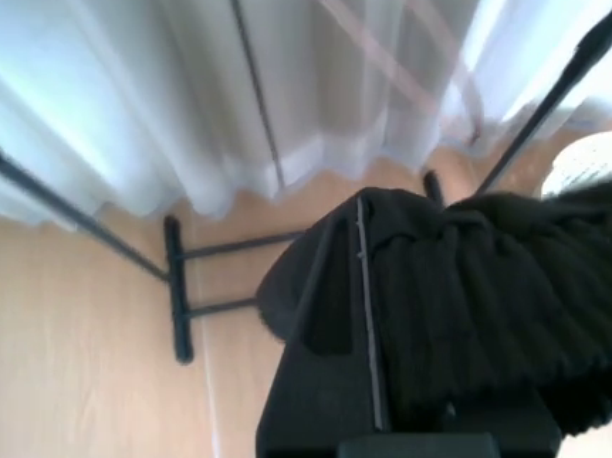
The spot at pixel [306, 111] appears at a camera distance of 105.8 centimeters.
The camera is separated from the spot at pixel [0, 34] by 72.4 centimeters.
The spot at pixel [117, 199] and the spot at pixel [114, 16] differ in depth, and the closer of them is the spot at pixel [114, 16].
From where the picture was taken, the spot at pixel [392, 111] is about 116.6 centimeters away.
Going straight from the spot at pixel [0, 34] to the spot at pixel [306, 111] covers 56.1 centimeters.
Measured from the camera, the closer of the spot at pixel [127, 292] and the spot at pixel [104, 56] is the spot at pixel [104, 56].
